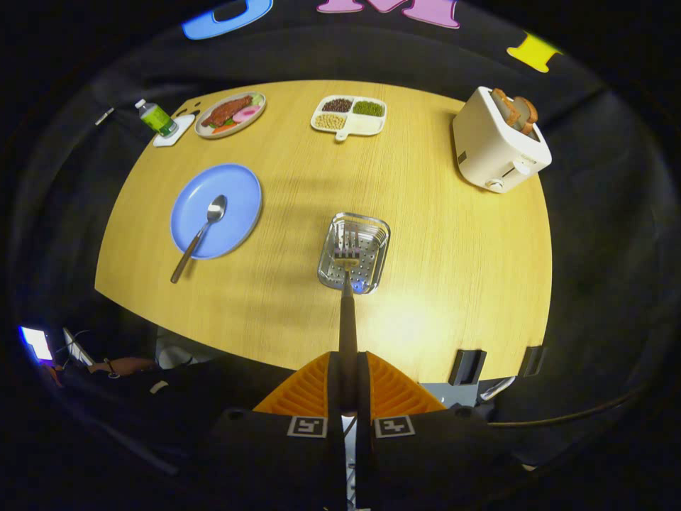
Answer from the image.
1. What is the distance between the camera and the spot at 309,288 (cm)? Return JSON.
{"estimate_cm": 37.3}
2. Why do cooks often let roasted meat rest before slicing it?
Resting helps the meat keep more of its juices when it is cut.
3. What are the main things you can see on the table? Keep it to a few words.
Toaster, plates, spoon, bottle, divided dish, metal tray, fork
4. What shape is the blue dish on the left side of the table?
The blue dish is round.
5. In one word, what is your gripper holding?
Fork
